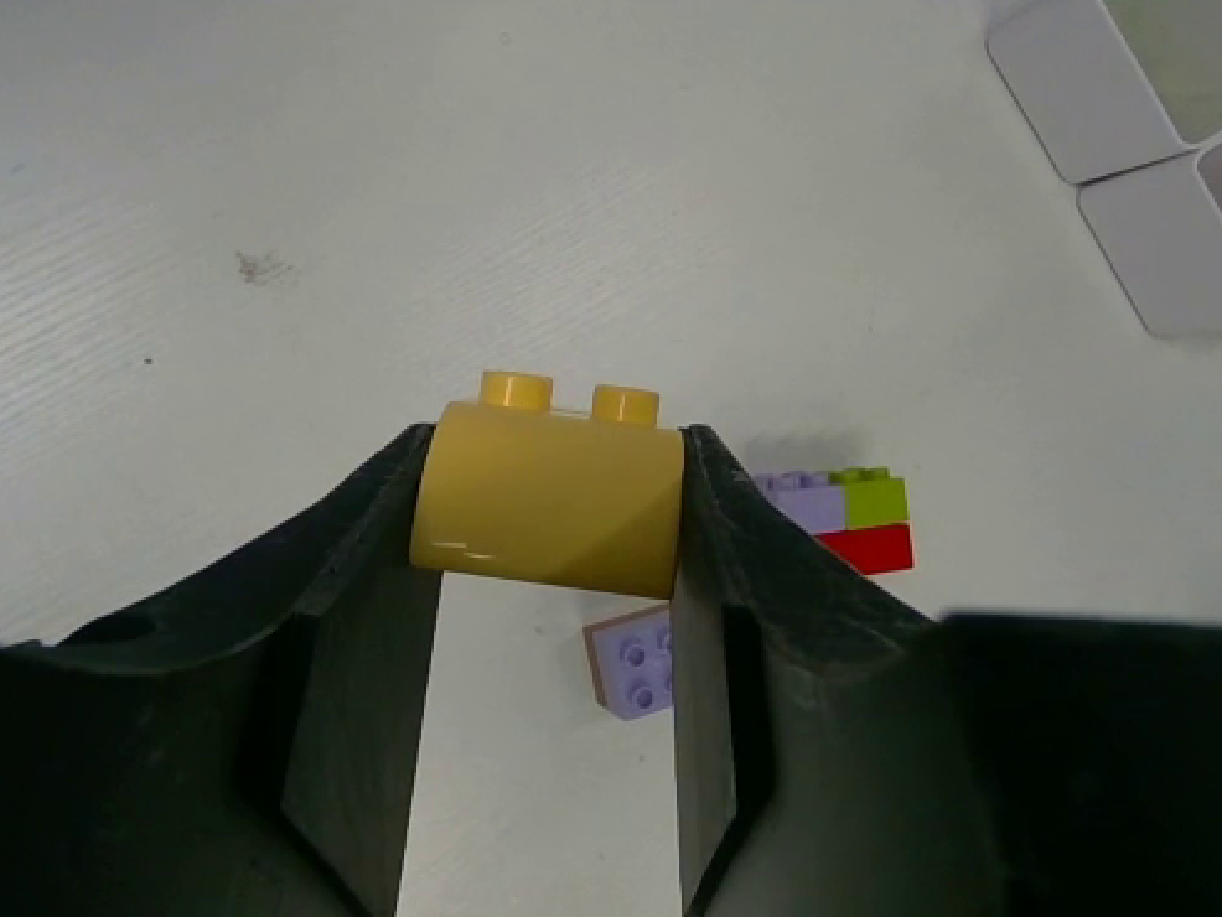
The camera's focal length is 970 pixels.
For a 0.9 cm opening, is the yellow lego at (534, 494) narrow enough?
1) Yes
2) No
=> 2) No
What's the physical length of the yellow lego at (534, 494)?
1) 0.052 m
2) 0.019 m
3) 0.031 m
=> 3) 0.031 m
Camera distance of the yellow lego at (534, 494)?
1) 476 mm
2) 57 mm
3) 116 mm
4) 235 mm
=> 3) 116 mm
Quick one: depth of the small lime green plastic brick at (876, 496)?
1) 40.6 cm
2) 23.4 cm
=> 1) 40.6 cm
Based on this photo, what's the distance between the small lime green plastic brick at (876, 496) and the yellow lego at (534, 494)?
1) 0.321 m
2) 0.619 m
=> 1) 0.321 m
